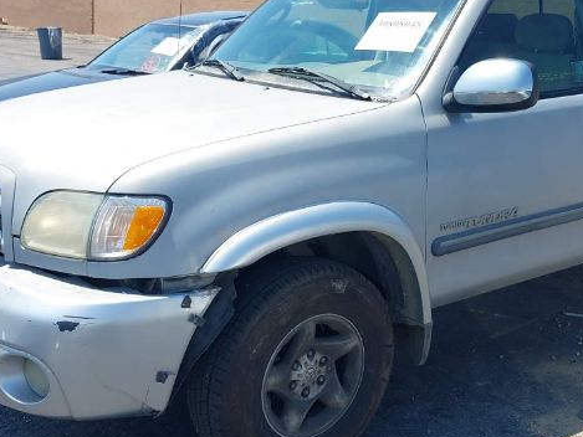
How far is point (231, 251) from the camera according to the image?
3128mm

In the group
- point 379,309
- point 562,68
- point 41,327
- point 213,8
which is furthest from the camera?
point 213,8

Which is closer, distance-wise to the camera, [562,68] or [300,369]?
[300,369]

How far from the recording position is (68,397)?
122 inches

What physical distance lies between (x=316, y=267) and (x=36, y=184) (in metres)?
1.07

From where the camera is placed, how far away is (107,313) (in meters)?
3.02

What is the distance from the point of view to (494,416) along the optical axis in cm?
416

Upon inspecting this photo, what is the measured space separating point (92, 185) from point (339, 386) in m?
1.31

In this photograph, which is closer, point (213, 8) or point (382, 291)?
point (382, 291)

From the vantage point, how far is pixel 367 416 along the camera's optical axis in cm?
376

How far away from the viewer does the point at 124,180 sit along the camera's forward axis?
3.10 metres

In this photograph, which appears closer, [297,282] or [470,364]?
[297,282]

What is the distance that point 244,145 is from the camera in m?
3.28

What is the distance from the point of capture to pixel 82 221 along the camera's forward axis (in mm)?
3129

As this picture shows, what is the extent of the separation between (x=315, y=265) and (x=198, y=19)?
6759 mm

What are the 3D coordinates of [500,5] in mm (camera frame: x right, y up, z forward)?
(972, 993, 4129)

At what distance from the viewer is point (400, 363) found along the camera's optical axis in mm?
4792

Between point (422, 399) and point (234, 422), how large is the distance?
4.40 ft

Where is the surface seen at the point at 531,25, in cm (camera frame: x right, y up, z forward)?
(117, 94, 431)

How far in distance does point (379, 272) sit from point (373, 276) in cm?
7

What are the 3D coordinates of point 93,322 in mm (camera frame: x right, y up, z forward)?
(-648, -342, 3005)

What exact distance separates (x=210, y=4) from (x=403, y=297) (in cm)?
3213

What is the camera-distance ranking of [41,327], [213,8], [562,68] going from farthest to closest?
[213,8] > [562,68] > [41,327]
